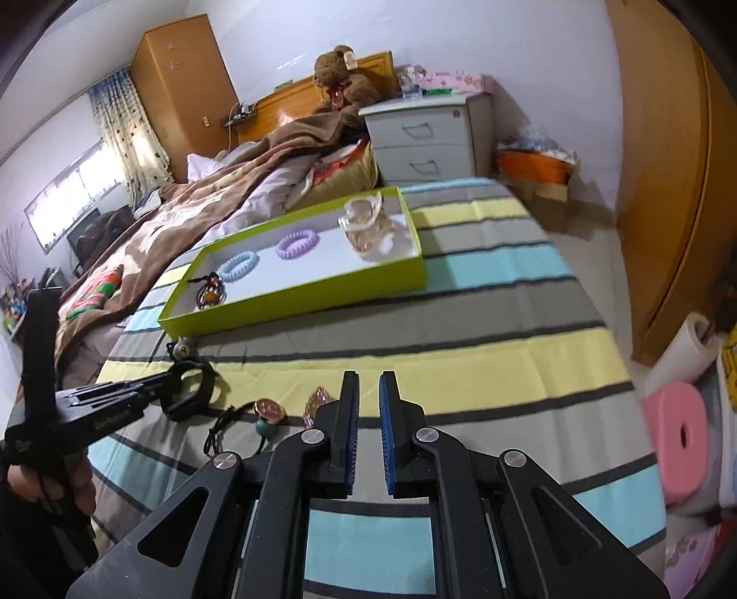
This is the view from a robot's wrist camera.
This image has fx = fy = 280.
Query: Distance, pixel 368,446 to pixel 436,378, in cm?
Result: ~5.8 centimetres.
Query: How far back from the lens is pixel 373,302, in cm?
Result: ~22.9 centimetres.
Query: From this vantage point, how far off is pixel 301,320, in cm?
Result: ~23.7 centimetres.
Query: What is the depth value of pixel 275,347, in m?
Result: ~0.222 metres.
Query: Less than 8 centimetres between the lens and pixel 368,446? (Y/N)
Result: N.
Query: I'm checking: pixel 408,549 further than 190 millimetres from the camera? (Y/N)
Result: N.
